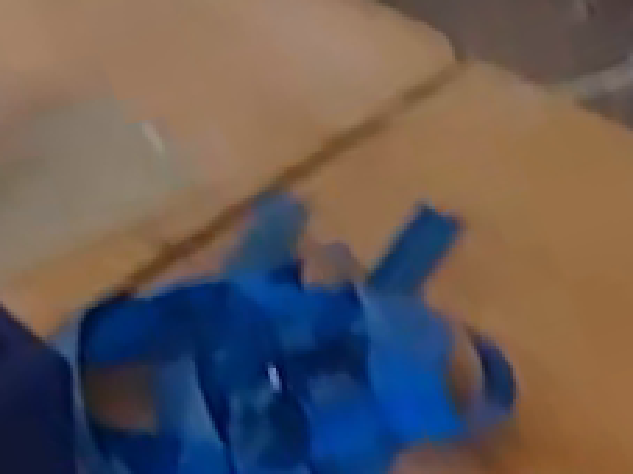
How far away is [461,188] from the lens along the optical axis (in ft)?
3.054

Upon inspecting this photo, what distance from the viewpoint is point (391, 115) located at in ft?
3.213

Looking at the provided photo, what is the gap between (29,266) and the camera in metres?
0.850

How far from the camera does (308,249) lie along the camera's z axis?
877 mm

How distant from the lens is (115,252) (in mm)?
862

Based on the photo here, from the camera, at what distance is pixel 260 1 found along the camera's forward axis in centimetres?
102.9

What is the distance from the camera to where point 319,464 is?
30.41 inches

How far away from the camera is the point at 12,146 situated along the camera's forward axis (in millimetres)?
902

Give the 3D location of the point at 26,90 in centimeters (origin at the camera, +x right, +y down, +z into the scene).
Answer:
(-15.9, -8.0, 101.3)

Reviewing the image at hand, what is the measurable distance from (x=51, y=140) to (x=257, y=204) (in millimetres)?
106

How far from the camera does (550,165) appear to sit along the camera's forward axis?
0.930 m

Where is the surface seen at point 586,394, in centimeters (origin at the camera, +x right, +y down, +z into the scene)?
(11.7, 6.8, 81.1)

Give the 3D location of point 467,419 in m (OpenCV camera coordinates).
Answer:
(0.064, 0.078, 0.795)
